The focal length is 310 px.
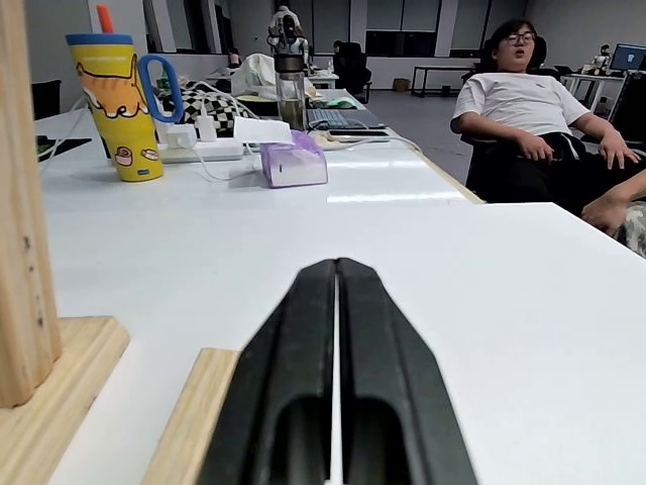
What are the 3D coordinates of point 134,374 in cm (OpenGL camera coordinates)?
(-12.2, -7.4, -19.3)

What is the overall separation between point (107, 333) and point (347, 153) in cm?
58.5

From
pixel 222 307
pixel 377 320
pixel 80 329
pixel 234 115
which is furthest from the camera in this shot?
pixel 234 115

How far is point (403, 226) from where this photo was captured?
1.208 feet

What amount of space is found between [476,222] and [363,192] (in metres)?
0.170

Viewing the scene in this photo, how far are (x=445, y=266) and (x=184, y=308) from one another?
23.7 cm

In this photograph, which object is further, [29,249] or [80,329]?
[80,329]

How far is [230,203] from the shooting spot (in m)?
0.436

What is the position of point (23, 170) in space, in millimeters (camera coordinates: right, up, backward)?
(-132, 37, -131)

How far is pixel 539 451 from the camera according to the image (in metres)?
0.157

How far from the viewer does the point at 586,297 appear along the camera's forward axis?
0.260m

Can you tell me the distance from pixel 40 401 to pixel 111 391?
0.036 metres

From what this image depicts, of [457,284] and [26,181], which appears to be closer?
[26,181]

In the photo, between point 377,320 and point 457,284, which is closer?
point 377,320

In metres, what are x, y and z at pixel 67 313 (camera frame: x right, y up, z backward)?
(-0.203, -0.045, -0.238)

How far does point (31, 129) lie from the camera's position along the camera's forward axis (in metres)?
0.131

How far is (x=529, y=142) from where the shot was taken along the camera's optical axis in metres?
1.118

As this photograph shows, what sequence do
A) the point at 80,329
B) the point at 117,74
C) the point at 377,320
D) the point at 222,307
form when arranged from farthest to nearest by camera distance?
the point at 117,74 → the point at 222,307 → the point at 80,329 → the point at 377,320

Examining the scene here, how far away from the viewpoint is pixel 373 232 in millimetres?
355

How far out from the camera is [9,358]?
0.140 m

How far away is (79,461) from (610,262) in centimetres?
44.4

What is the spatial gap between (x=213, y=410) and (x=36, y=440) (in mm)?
79

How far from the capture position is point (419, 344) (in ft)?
0.218
